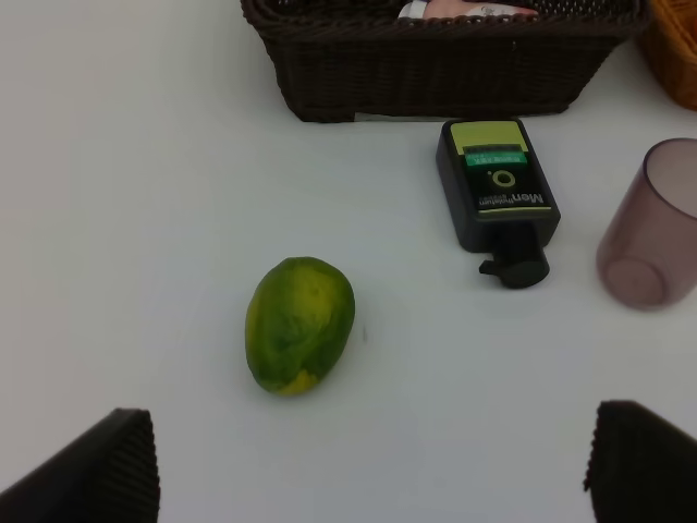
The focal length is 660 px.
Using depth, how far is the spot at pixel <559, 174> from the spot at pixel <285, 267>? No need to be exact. I get 25 cm.
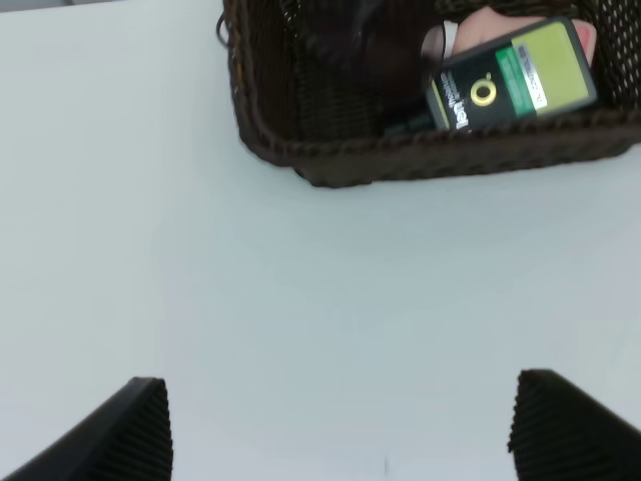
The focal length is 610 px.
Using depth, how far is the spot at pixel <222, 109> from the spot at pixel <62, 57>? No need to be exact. I get 14 cm.
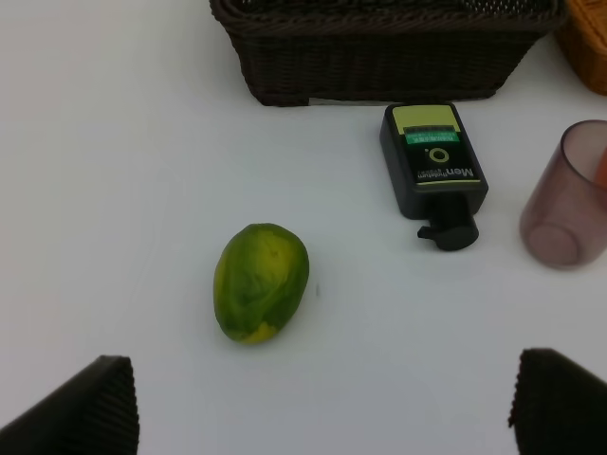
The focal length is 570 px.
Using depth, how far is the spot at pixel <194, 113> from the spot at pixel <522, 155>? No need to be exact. I get 30 cm.
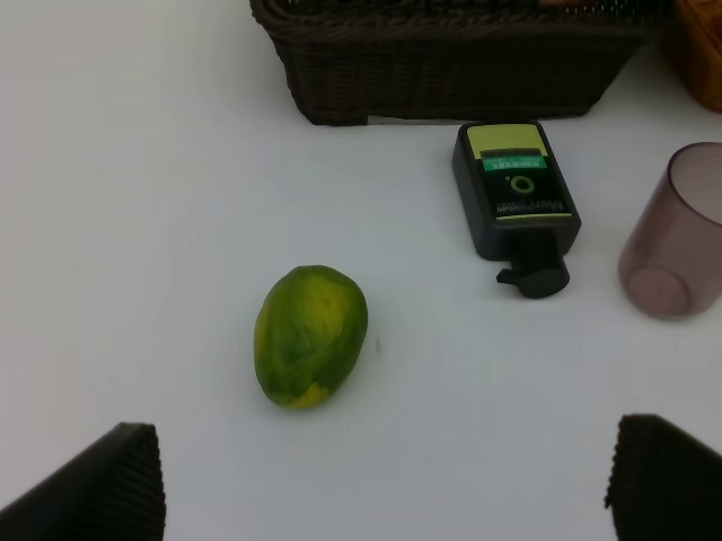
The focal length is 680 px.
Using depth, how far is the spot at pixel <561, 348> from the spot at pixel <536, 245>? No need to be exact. I get 7 cm.
